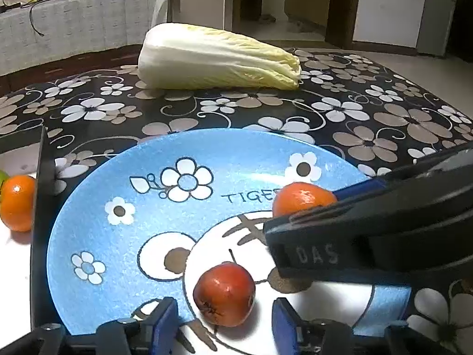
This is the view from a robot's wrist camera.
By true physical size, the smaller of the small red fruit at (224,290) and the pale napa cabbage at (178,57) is the small red fruit.
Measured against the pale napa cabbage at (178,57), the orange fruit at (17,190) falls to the left in the image.
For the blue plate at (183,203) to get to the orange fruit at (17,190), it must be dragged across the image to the left.
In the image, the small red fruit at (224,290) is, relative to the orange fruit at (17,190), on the right.
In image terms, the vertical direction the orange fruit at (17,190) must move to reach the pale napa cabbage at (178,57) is up.
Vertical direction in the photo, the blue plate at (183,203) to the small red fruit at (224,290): down.
